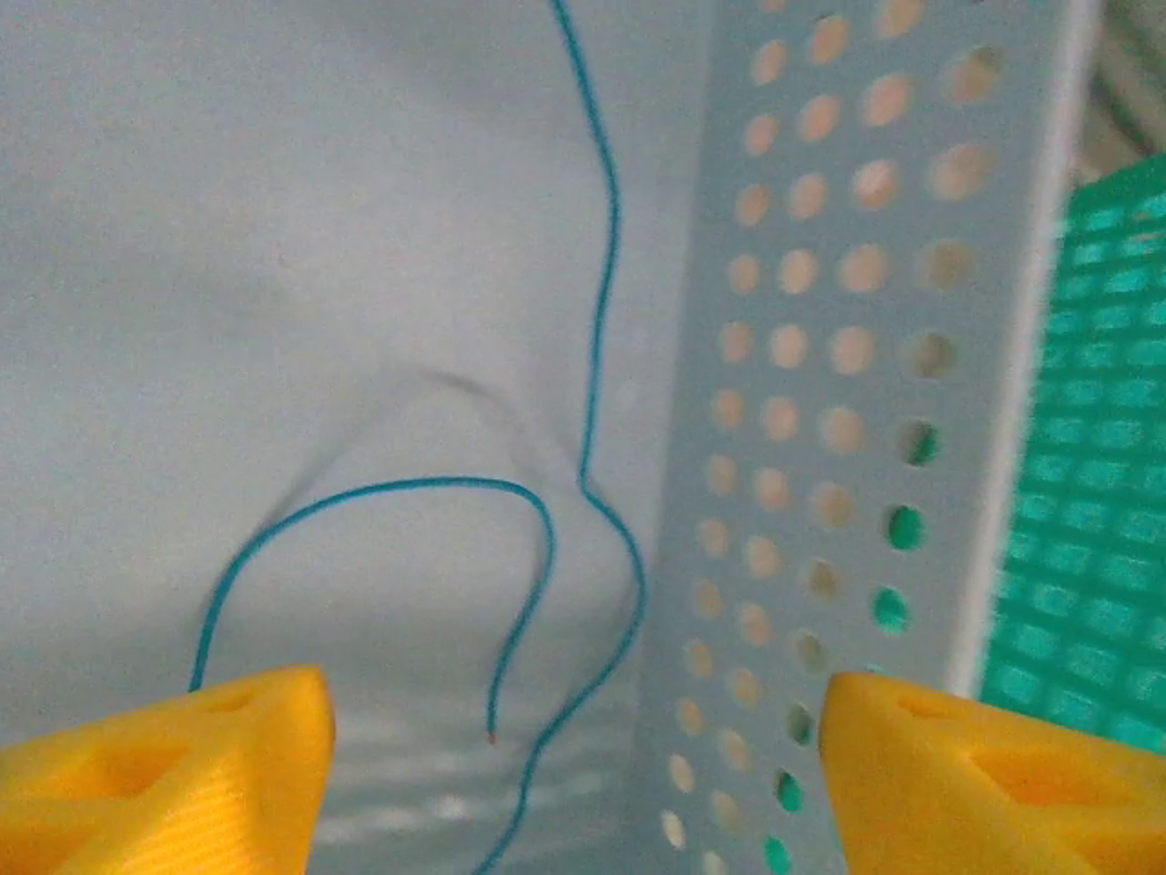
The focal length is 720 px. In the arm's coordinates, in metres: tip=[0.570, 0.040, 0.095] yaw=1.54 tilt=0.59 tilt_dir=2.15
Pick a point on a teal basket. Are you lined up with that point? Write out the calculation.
Teal basket: pixel (1079, 638)
Where the gripper would land: (423, 568)
Error right in the picture ≈ 0.130 m
Error up in the picture ≈ -0.016 m
Picture right, in the arm's axes = (cos(yaw), sin(yaw)) = (cos(1.54), sin(1.54)) = (0.031, 1.000)
Picture up, in the arm's axes = (-sin(yaw), cos(yaw)) = (-1.000, 0.031)
Move = error right × picture right + error up × picture up = 0.130 × (0.031, 1.000) + (-0.016) × (-1.000, 0.031) = (0.020, 0.130) m
New position = tip + move = (0.570, 0.040) + (0.020, 0.130) = (0.590, 0.170) m
Distance to move = √(0.020² + 0.130²) = 0.132 m
Lined up (within 0.02 m)? 0.132 ≥ 0.02, so no
